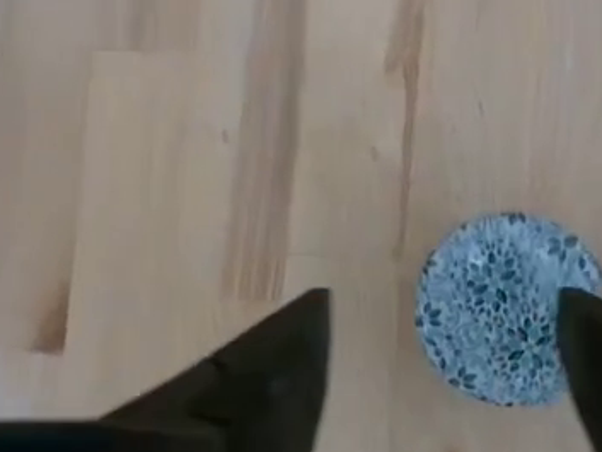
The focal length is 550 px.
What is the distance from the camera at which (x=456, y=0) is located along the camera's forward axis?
0.678 ft

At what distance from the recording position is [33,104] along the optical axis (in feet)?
0.838

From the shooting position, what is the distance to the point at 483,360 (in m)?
0.162

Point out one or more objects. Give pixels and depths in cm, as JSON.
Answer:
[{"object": "blue puck", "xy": [507, 309], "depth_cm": 16.1}]

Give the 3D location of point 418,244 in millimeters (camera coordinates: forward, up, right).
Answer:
(209, -7, 46)

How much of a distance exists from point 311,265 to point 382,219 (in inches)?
1.33

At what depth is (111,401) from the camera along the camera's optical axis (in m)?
0.243

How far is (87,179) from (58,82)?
0.145ft

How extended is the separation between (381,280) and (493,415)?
0.066 metres

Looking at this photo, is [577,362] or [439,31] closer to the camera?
[577,362]

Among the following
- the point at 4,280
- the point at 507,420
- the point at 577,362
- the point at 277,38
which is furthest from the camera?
the point at 4,280

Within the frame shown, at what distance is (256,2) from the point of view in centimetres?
22.9

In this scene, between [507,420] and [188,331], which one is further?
[188,331]

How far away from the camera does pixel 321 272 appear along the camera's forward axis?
219 mm

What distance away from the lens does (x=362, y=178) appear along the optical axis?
216 millimetres

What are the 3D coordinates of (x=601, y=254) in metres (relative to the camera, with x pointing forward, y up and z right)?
(0.190, -0.011, 0.111)

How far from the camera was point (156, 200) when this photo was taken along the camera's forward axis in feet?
0.784

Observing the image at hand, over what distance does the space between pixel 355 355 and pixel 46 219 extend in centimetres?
14.3
